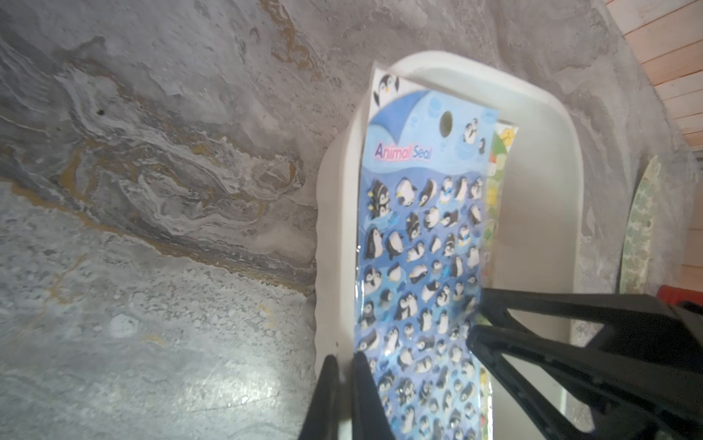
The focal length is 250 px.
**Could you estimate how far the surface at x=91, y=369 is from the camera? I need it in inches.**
About 4.2 inches from the camera.

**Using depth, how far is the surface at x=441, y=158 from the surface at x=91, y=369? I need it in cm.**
Looks like 17.7 centimeters.

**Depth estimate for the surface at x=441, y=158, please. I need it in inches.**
4.4 inches from the camera.

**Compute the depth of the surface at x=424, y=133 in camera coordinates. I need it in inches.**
4.1 inches or so.

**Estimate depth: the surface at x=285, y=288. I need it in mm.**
141 millimeters or so.

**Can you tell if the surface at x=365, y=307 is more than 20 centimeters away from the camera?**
no

